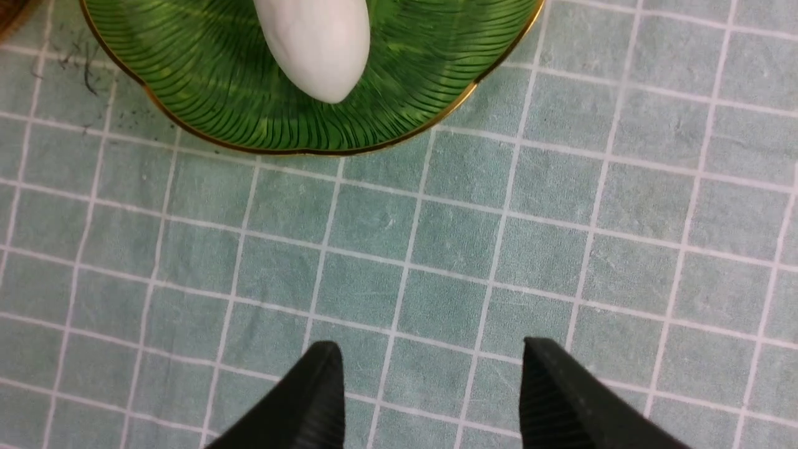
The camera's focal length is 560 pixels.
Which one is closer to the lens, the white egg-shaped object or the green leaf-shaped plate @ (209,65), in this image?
white egg-shaped object
